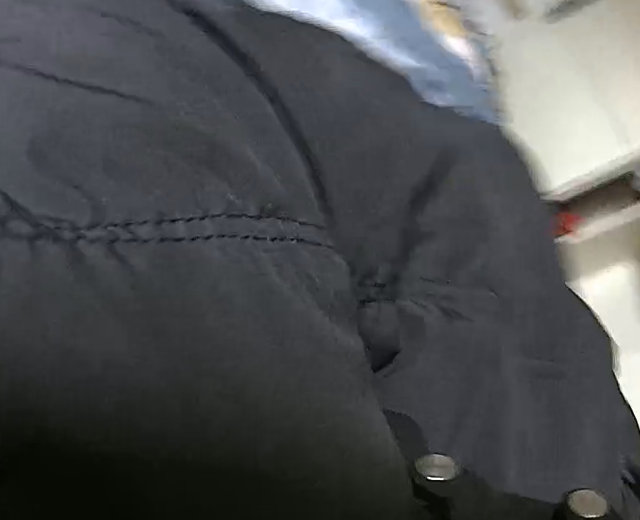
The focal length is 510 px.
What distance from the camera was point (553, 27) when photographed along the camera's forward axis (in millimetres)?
1984

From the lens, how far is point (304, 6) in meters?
0.553

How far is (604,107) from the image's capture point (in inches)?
68.48

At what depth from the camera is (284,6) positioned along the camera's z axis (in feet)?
1.668

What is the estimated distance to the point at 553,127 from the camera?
6.165 ft

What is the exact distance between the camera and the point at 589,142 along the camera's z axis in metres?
1.751

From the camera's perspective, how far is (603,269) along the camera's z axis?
2061 millimetres

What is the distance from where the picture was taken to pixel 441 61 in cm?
102.0
